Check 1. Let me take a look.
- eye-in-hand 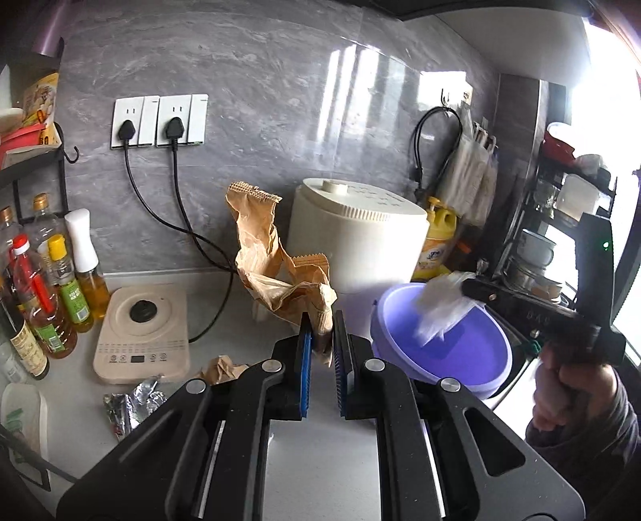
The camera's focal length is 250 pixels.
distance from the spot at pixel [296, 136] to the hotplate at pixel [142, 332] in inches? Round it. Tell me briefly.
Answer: About 18 in, straight-line.
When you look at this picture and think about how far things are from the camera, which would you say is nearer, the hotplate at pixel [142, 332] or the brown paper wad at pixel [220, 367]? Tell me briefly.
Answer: Looks like the brown paper wad.
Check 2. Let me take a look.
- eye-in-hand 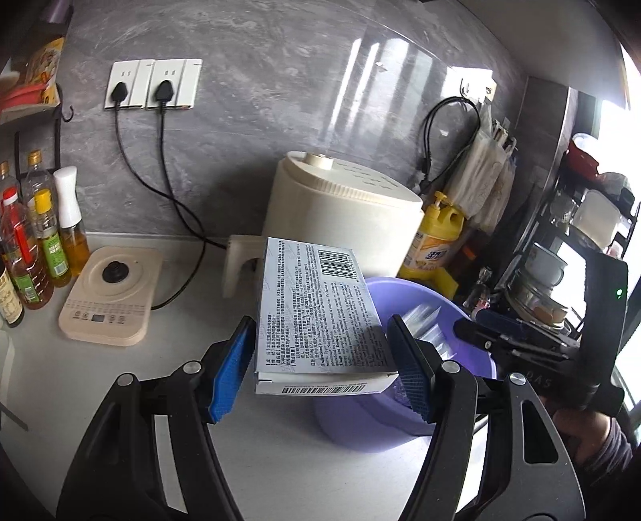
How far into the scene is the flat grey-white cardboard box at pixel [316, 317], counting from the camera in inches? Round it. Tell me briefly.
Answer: Depth: 5 in.
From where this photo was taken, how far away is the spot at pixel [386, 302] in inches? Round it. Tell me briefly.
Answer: Around 12 in.
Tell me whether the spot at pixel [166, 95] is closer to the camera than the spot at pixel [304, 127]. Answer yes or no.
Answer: Yes.
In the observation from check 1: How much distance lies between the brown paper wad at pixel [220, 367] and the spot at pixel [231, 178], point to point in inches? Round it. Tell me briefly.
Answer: Looks like 13 in.
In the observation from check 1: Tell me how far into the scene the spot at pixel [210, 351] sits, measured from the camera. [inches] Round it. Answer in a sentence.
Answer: Its depth is about 14 in.
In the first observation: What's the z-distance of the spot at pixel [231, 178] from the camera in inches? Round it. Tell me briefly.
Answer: Somewhere near 16 in.
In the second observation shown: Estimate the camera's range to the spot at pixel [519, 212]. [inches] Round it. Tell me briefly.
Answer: Roughly 21 in from the viewpoint.
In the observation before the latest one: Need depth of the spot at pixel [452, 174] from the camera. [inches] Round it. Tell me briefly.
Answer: 22 in from the camera.
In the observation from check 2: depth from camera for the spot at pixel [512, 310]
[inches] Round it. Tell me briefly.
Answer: Maybe 20 in.
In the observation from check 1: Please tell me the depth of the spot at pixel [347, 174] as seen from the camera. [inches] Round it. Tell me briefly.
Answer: Depth: 20 in.
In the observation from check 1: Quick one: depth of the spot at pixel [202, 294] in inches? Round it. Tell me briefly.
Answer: Estimated at 19 in.
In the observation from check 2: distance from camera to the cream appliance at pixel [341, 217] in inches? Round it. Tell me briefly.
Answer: Maybe 10 in.
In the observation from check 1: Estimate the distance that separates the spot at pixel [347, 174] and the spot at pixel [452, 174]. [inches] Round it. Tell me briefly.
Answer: Roughly 12 in.
